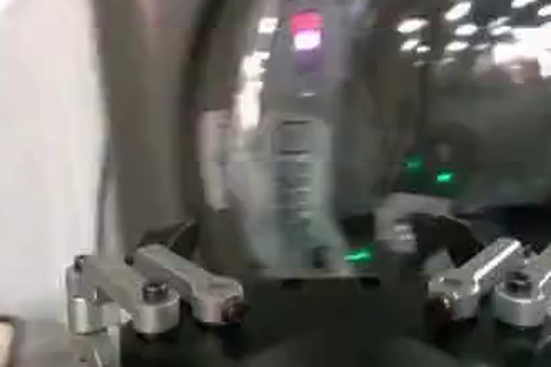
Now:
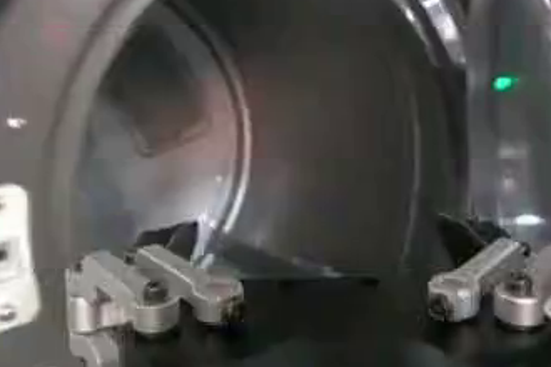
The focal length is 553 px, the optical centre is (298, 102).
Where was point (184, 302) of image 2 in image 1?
on the gripper
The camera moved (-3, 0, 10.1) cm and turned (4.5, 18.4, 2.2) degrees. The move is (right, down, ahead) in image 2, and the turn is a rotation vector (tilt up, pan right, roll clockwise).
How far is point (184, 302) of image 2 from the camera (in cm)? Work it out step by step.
Same point in image 1: it moves with the camera, so can't triangulate
Estimated depth ≈ 14.6 cm
